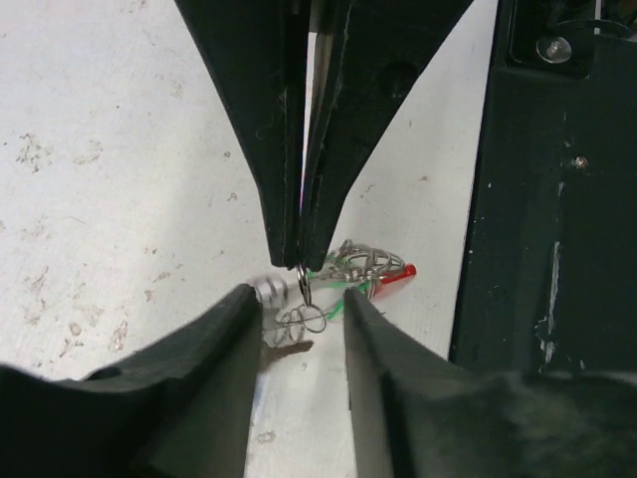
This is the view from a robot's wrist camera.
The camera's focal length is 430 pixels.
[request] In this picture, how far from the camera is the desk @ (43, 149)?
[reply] That's 34.4 cm.
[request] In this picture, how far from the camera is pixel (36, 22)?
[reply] That's 38.4 cm.
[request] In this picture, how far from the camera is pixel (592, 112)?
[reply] That's 35.7 cm.
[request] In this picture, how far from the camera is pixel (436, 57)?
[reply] That's 37.6 cm.
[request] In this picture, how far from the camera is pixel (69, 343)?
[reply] That's 29.6 cm.
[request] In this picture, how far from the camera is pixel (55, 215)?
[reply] That's 32.6 cm.
